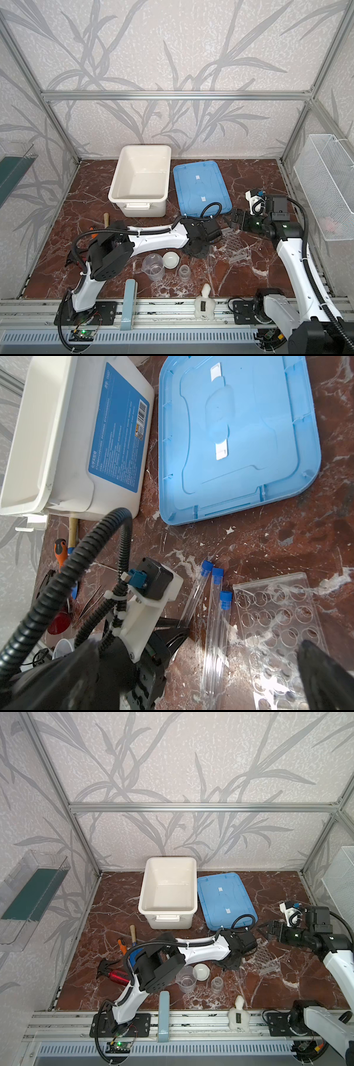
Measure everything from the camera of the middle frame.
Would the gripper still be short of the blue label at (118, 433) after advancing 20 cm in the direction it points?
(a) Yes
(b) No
(a) Yes
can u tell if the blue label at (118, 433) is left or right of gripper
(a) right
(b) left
(b) left
